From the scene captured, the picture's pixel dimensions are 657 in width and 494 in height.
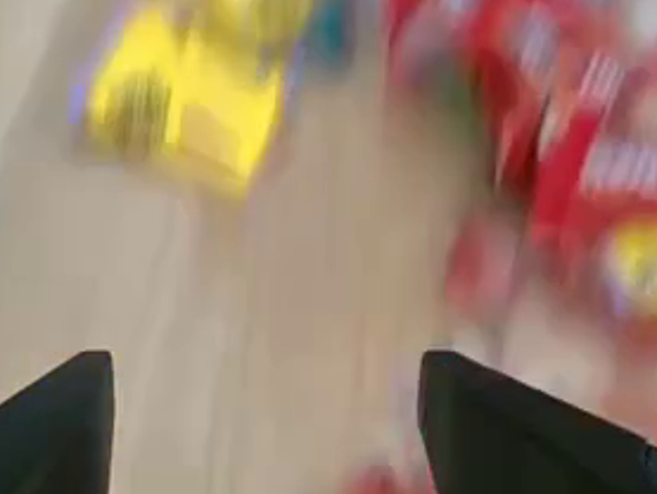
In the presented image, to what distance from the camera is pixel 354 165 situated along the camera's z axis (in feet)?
1.019

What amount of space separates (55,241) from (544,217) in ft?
0.574

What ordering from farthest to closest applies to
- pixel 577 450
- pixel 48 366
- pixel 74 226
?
1. pixel 74 226
2. pixel 48 366
3. pixel 577 450

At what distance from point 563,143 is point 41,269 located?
0.657 feet

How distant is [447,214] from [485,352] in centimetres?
5.8

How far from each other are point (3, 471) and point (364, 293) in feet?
0.724

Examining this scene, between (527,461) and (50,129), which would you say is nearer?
(527,461)

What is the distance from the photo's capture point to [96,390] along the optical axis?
9.5 cm

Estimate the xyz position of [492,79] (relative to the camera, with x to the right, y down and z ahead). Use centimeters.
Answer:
(6.6, -6.9, 33.1)

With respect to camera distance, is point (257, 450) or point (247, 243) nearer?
point (257, 450)

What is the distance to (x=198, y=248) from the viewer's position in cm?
27.1

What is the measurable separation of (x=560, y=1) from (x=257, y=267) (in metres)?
0.193

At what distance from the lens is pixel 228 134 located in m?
0.295

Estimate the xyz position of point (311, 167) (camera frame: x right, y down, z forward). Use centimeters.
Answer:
(-0.7, -3.1, 30.4)

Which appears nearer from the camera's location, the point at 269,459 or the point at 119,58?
the point at 269,459

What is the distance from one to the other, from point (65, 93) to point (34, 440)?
0.786 ft

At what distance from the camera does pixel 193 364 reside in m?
0.248

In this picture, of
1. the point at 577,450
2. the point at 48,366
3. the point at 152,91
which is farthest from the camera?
the point at 152,91

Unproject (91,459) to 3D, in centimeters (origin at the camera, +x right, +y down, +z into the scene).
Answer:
(-3.0, 2.7, 9.2)

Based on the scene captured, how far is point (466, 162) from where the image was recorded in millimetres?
328

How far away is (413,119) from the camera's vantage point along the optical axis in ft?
1.087

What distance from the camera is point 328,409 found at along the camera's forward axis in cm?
25.6

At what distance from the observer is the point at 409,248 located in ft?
0.978
